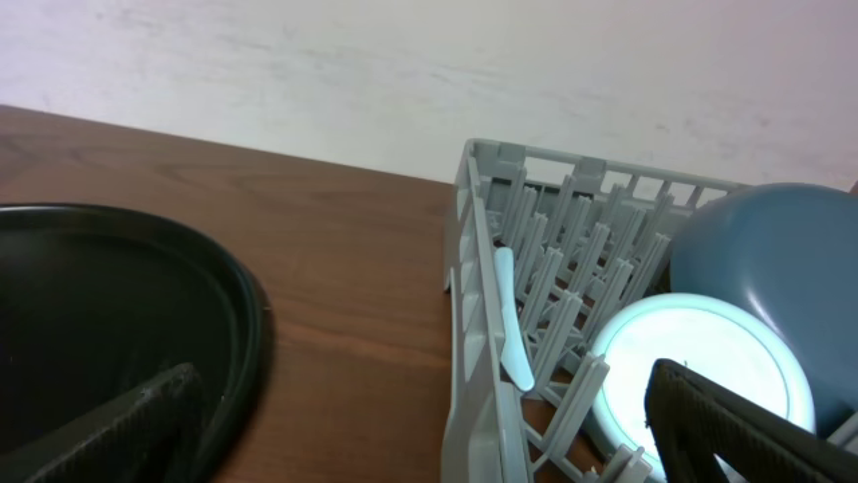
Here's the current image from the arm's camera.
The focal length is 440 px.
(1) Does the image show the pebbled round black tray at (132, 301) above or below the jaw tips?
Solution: Above
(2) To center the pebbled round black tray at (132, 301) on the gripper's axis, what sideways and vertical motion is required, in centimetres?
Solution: left by 22.2 and down by 10.6
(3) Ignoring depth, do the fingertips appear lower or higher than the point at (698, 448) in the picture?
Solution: Higher
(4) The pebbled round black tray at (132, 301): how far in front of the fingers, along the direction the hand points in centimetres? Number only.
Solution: 20.3
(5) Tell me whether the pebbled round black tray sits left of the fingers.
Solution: Yes
